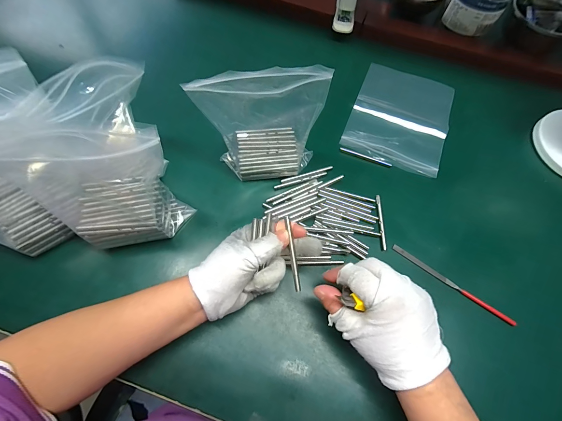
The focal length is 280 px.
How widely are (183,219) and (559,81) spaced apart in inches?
26.80

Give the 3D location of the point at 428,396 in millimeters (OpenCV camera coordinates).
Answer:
(124, 156, 235)

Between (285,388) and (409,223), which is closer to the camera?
(285,388)

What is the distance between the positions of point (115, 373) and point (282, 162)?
29.4 cm

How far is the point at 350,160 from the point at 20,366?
1.382 ft

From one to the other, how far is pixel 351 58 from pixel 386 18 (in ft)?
0.407

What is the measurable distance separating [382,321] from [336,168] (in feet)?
0.750

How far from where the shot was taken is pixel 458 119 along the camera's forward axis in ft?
1.489

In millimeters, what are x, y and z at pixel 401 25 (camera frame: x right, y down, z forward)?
(228, -349, 530)

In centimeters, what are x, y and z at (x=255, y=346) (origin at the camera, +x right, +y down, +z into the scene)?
(-2.8, 15.1, 31.1)

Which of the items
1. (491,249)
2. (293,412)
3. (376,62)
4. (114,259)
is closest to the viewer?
(293,412)

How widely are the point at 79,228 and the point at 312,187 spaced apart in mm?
277

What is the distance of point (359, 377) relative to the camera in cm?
30.4

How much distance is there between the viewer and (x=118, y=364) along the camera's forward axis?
10.39 inches

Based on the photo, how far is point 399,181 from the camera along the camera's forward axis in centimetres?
40.1

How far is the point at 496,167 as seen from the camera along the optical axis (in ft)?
1.382

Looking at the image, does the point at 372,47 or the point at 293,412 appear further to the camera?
the point at 372,47

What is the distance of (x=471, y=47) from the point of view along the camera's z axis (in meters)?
0.526

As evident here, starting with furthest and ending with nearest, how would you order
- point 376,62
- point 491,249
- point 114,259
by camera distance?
point 376,62 → point 491,249 → point 114,259

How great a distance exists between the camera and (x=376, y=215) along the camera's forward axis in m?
0.379

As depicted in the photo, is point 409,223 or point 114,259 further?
point 409,223

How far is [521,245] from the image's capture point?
38.6cm

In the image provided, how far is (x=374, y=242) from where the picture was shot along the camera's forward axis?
36.7cm
